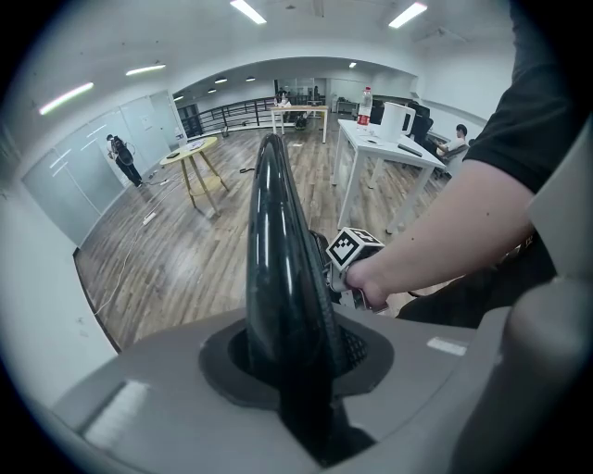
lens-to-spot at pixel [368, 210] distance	4.4 feet
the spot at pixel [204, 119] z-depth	12.0 feet
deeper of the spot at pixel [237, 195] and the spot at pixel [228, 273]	The spot at pixel [237, 195]
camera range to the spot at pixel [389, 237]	3.7 feet
